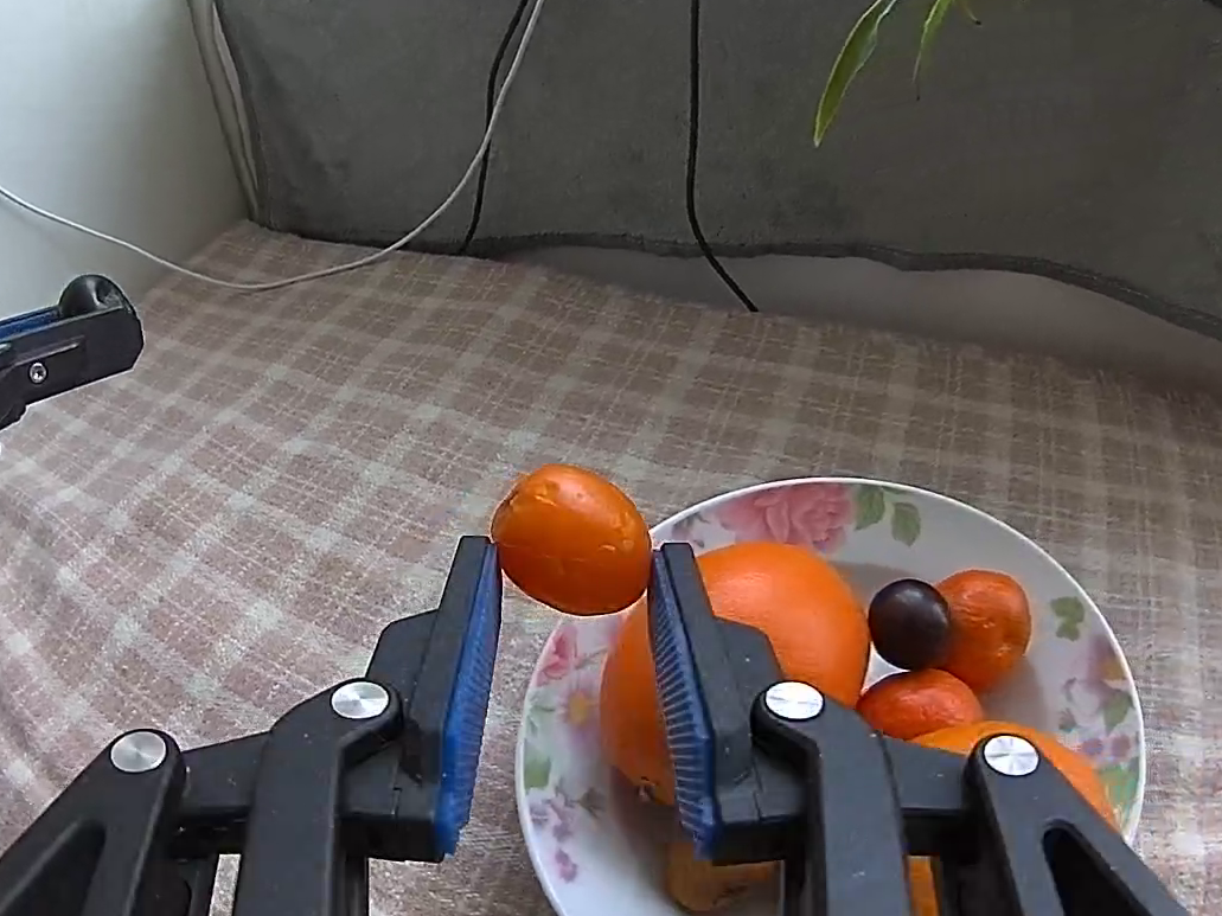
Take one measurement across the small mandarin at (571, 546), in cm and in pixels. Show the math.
True size ≈ 2.3 cm
Opposite edges: (536, 601), (613, 485)
Size in the image = √((613 - 536)² + (601 - 485)²) = 139 px
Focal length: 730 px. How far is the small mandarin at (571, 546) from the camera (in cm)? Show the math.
Depth = focal length · true size / size in the image = 730 · 2.3 / 139 = 12.1 cm
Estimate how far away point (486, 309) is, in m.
0.379
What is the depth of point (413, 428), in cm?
31.8
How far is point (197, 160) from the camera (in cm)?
46.5
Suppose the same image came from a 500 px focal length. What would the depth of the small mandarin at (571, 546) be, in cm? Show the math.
Depth = focal length · true size / size in the image = 500 · 2.3 / 139 = 8.3 cm
